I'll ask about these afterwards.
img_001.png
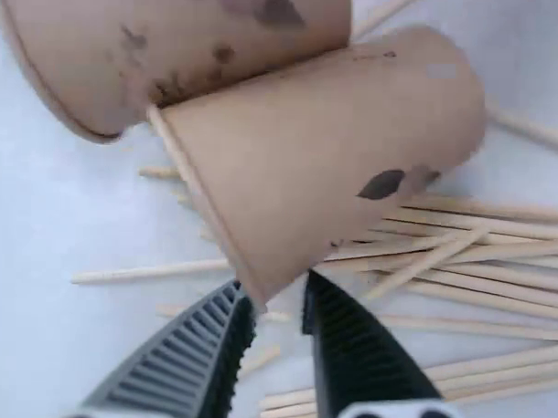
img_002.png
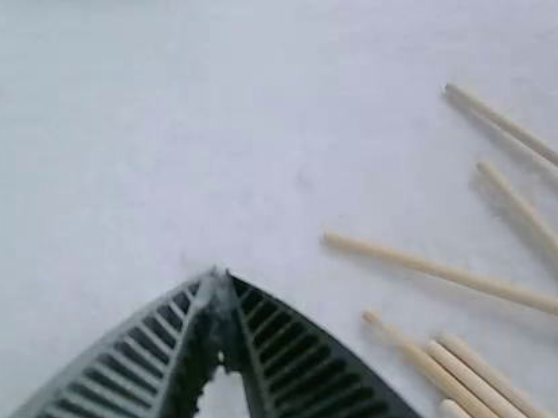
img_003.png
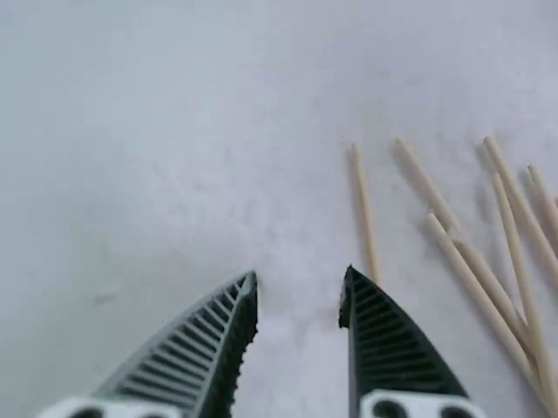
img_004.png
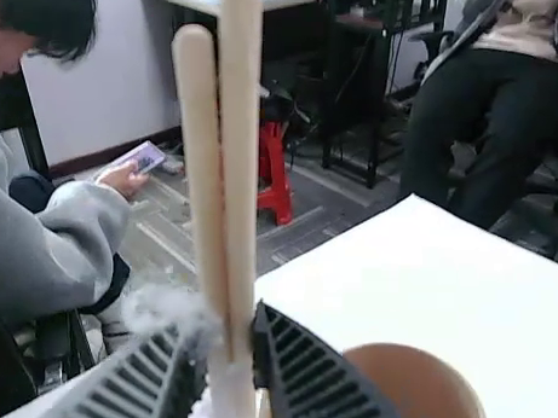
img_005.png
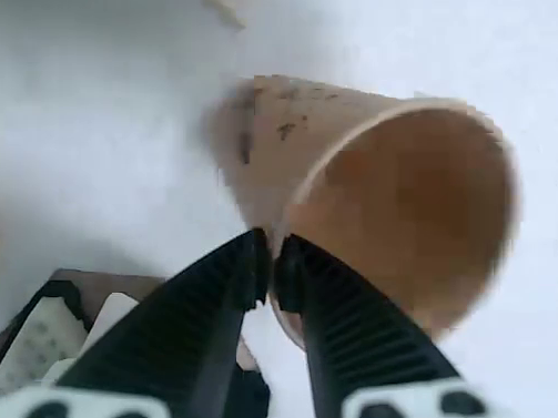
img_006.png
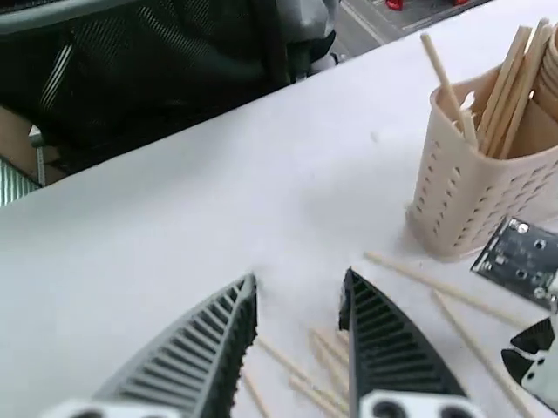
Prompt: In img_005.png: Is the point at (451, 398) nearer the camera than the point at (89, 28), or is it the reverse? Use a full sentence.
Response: Looking at the point at (451, 398) and the point at (89, 28), what sits nearer the lens is the point at (451, 398).

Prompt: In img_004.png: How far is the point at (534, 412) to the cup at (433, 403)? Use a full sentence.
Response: Taking depth into account, the point at (534, 412) and the cup at (433, 403) are 25.0 cm apart.

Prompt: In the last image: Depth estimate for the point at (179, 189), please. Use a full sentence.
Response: The point at (179, 189) has a depth from the camera of 46.8 cm.

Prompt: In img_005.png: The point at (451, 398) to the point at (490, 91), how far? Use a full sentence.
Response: The distance of the point at (451, 398) from the point at (490, 91) is about 16.2 cm.

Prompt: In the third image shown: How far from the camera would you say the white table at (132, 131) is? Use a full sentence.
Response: Seen from the camera, the white table at (132, 131) lies at a depth of 25.6 cm.

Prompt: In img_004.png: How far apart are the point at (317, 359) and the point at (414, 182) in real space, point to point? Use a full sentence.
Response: The point at (317, 359) and the point at (414, 182) sit about 164.7 cm from each other.

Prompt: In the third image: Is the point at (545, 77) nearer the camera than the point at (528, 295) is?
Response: No

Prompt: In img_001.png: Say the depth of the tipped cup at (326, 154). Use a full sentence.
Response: The distance between the lens and the tipped cup at (326, 154) is 10.9 cm.

